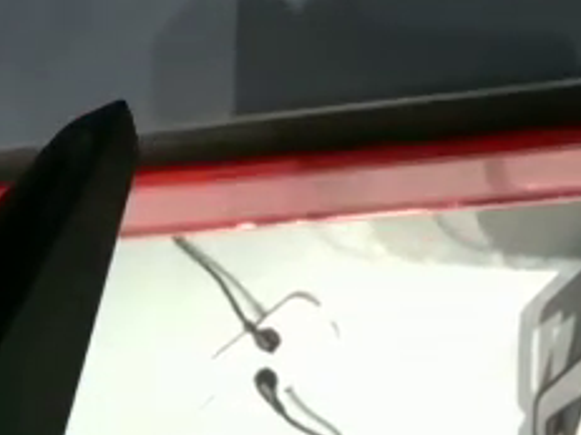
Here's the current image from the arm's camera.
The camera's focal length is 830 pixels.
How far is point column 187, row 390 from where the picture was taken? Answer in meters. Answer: ~1.289 m
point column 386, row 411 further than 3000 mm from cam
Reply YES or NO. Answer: NO
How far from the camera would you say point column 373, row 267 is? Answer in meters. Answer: ~1.165 m
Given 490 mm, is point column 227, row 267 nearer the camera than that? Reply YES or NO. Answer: NO
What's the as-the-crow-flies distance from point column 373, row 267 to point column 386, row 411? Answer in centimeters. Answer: ~23.1 cm
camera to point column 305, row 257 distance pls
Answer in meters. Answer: ~1.181 m
